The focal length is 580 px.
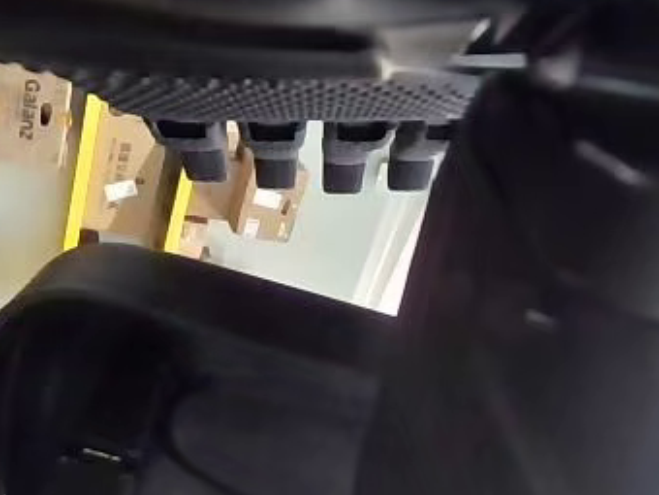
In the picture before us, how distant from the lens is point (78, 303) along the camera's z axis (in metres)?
0.135

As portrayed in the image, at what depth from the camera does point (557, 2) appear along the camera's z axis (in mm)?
55

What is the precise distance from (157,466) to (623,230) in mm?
128

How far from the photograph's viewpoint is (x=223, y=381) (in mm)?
138

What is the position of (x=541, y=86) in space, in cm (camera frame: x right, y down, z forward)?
(2.2, -1.7, 6.3)

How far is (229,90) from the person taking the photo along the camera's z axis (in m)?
0.076

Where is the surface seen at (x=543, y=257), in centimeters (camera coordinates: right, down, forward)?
(1.9, 0.1, 5.2)

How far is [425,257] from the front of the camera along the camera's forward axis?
71 millimetres

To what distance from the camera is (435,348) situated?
0.216 ft

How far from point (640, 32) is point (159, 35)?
4.7cm

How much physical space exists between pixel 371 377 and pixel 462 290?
0.248ft

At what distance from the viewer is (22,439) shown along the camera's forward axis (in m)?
0.134

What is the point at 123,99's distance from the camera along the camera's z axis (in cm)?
7.9

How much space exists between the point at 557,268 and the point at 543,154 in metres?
0.015

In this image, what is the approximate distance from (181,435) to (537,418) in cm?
10.8

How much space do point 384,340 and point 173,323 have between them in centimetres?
5.0

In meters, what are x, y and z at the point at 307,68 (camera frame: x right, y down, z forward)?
(-0.002, -0.019, 0.063)

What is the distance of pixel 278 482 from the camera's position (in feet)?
0.463
